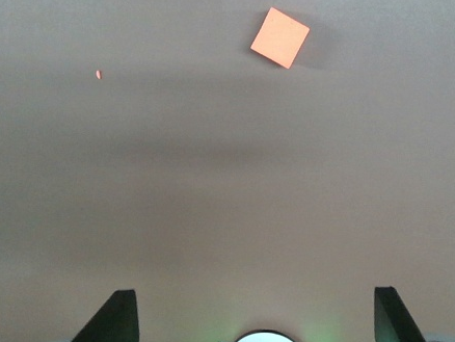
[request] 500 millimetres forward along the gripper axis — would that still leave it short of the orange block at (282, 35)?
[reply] No
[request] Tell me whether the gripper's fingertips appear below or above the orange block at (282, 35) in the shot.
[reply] Below
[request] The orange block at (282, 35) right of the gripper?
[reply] Yes
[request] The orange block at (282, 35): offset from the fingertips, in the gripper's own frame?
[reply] 13 millimetres right, then 164 millimetres up, then 394 millimetres forward
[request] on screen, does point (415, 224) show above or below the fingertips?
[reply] Above
